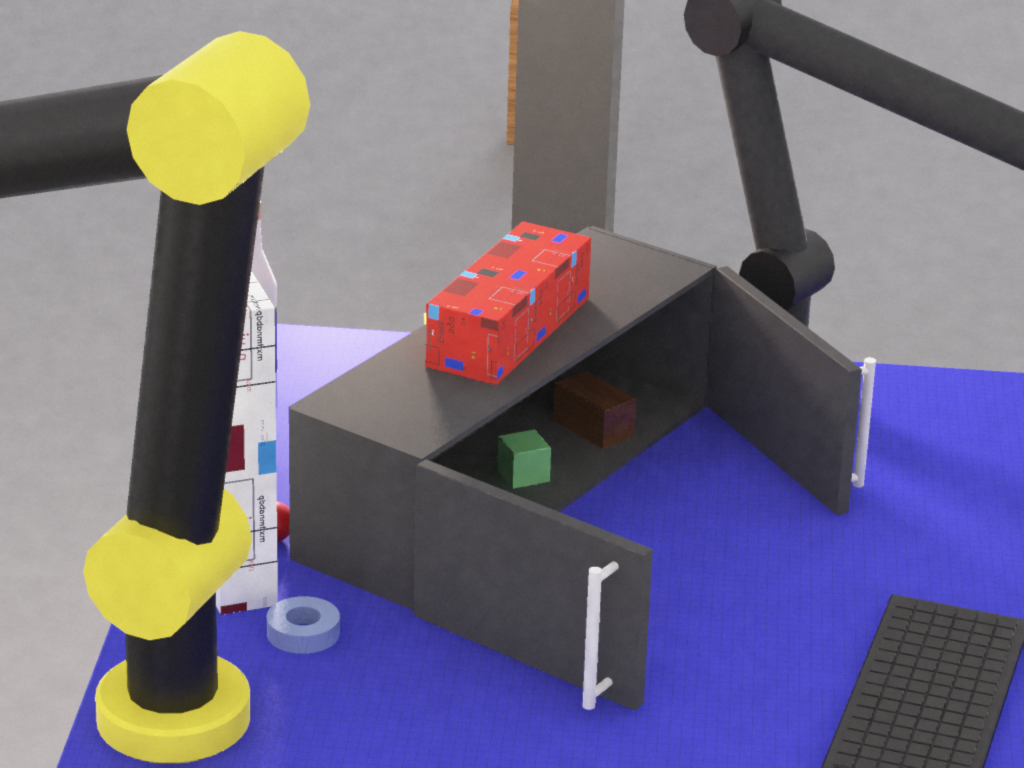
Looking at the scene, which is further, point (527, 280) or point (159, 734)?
point (527, 280)

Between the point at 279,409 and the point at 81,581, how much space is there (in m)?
1.40

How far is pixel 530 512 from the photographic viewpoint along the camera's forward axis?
2624mm

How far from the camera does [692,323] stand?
3.10 m

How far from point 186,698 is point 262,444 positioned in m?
0.26

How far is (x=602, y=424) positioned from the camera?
3.03m

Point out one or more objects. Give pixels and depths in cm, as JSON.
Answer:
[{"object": "block", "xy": [594, 409], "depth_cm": 303.2}]

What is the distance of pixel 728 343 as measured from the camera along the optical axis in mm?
3068

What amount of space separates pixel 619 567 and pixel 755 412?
1.655ft

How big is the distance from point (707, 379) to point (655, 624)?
1.399ft

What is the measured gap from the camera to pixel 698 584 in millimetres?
2831

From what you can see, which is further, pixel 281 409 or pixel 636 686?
pixel 281 409

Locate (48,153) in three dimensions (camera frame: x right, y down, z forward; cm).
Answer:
(-36.6, -18.2, 236.9)

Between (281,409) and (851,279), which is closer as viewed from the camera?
(281,409)

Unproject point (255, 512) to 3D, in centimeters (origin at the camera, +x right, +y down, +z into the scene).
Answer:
(-23.3, 11.7, 272.2)

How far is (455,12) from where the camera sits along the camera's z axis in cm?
649.9

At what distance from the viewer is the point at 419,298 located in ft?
17.32

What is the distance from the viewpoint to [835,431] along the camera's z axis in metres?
2.92
